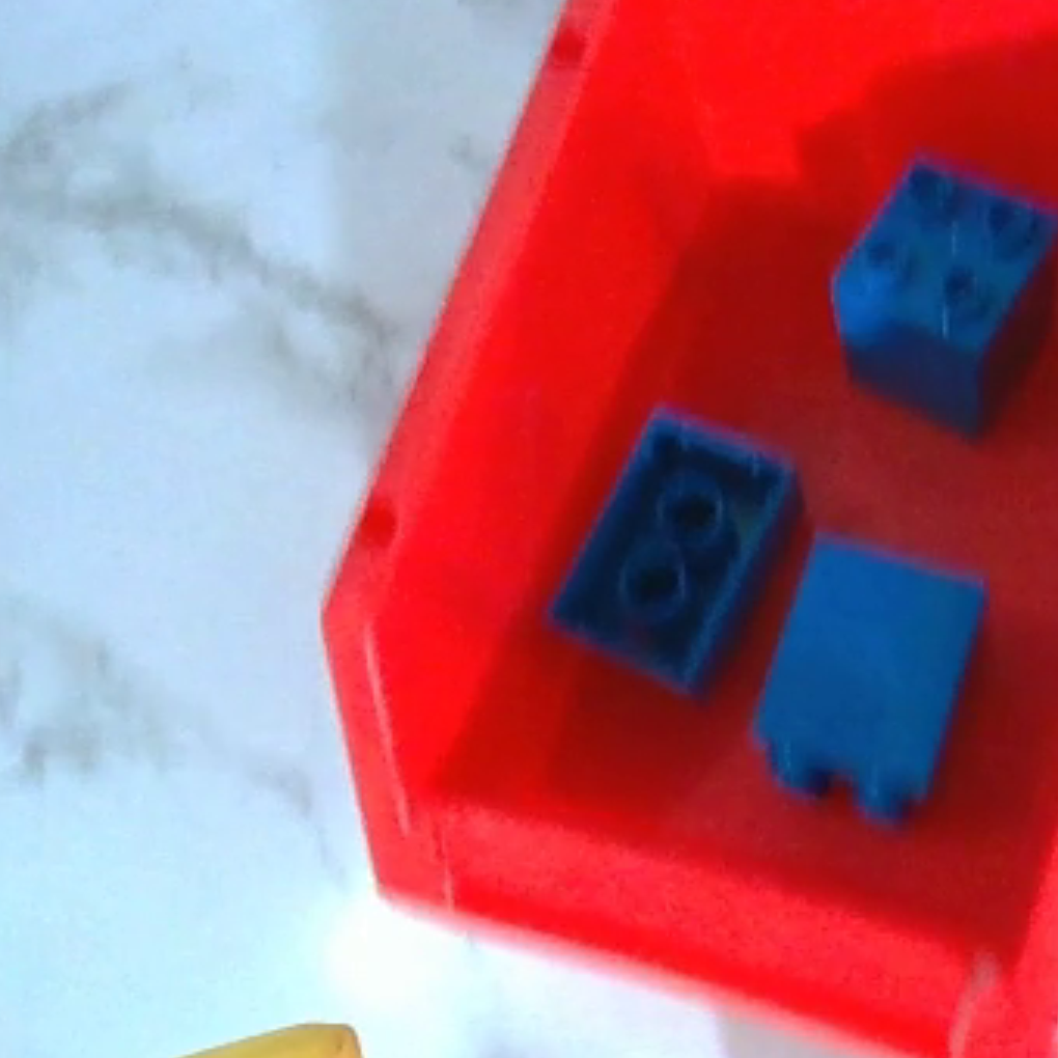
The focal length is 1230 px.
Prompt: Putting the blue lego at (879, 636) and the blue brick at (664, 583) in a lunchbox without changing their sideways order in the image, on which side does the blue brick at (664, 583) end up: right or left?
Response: left

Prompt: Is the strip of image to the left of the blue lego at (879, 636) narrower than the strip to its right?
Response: no

